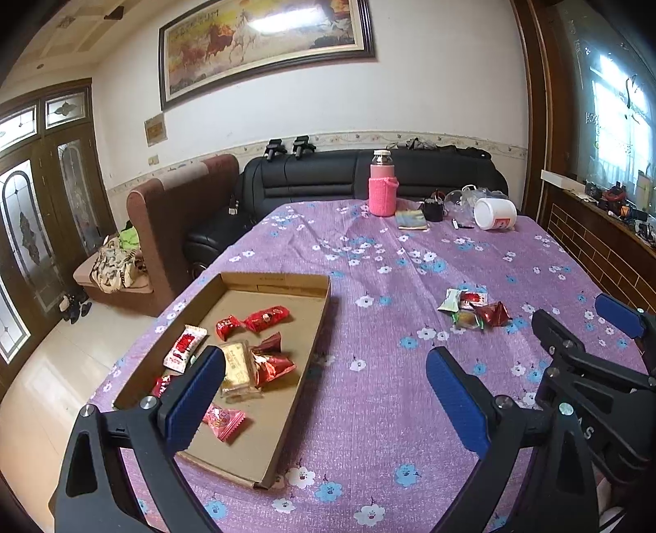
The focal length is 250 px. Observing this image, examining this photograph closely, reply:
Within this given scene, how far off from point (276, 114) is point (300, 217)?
1406 mm

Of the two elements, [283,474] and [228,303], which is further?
[228,303]

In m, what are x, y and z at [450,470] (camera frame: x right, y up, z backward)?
(0.115, -0.181, -0.161)

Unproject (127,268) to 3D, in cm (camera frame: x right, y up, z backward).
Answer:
(-134.7, 4.8, -132.2)

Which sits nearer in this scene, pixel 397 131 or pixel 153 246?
pixel 153 246

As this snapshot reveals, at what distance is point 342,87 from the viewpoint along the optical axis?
4.630 feet

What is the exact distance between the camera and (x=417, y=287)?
0.40 m

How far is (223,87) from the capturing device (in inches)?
58.96

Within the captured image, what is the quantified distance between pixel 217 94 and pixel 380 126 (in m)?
1.35

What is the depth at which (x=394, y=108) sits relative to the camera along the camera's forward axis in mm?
1430

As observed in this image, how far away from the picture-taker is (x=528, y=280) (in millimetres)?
381

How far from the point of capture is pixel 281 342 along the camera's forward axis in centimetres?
32.6

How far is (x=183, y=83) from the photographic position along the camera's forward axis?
1.46 meters

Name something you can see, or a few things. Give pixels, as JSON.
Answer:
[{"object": "shallow cardboard tray", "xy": [316, 328]}]

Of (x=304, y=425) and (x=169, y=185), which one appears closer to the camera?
(x=304, y=425)

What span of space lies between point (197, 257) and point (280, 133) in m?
1.09

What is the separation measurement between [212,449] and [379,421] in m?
0.18

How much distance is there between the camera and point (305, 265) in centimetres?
48.2
